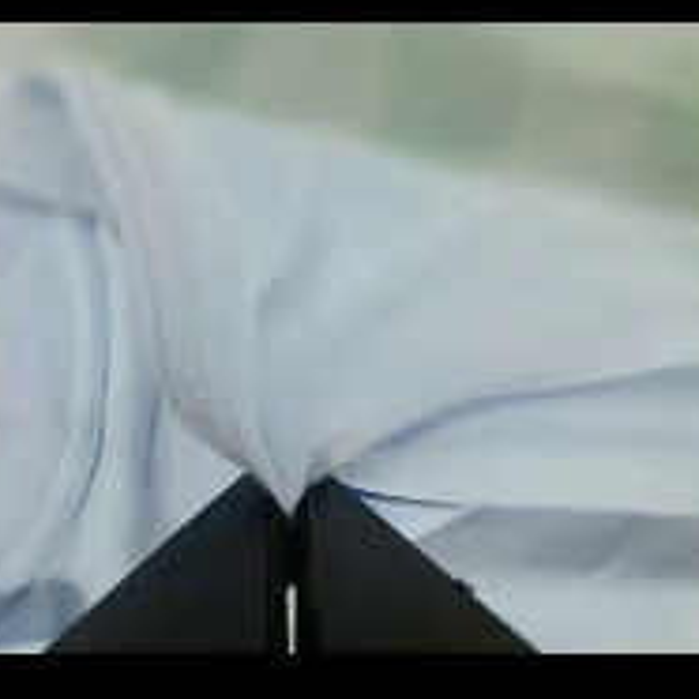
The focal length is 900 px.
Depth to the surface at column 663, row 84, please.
25.8 centimeters
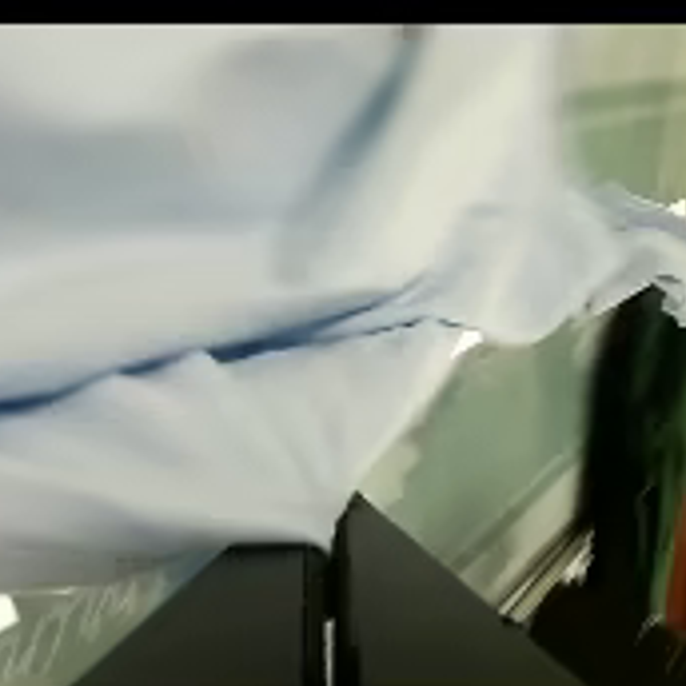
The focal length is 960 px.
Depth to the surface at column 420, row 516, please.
49.4 centimeters
